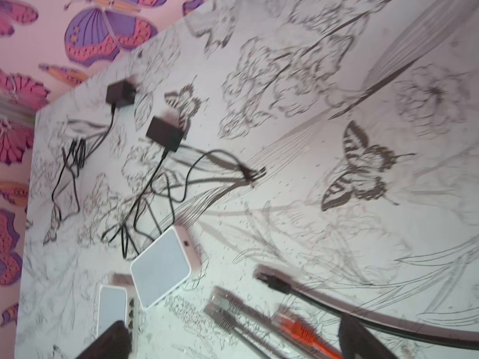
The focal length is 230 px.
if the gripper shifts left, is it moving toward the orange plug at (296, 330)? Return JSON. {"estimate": false}
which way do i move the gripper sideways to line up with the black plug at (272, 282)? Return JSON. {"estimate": "right"}
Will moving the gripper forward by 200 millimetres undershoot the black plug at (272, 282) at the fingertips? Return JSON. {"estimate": false}
